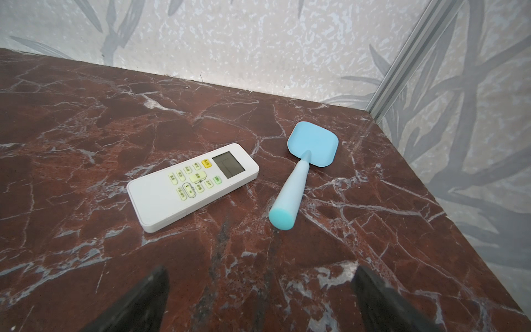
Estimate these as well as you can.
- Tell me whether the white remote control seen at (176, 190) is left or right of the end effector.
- Left
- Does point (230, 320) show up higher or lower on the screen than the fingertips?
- Lower
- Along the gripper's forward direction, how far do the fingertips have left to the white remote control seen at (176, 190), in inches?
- About 3.8 inches
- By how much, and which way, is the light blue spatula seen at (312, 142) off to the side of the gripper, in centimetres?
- Right: 8.6 centimetres
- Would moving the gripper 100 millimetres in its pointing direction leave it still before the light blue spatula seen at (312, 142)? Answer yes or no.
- Yes
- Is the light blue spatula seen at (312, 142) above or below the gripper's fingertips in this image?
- Above
